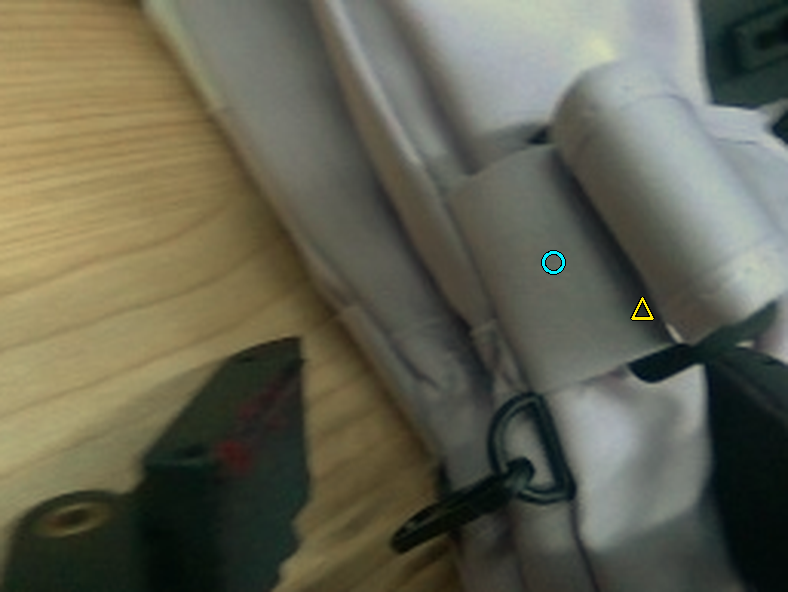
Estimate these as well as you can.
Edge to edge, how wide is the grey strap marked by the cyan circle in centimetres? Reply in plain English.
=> The grey strap marked by the cyan circle: about 1.6 centimeters.
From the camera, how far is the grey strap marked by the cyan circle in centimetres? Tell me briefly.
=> Roughly 7.9 centimeters from the viewpoint.
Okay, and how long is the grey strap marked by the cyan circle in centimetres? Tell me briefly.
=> Estimated 2.9 centimeters.
